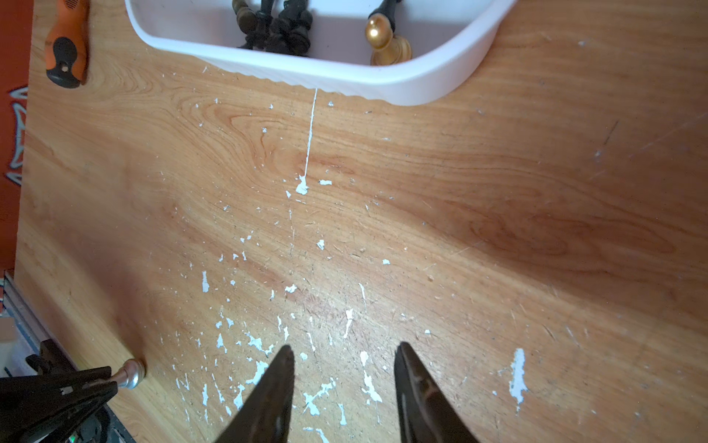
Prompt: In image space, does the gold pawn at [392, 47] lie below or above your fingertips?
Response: above

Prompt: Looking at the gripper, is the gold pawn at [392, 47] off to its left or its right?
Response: right

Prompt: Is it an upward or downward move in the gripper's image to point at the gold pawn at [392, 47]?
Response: up

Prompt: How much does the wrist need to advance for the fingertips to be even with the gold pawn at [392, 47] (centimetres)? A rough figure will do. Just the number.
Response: 10

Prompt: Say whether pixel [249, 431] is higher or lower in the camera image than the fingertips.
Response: lower

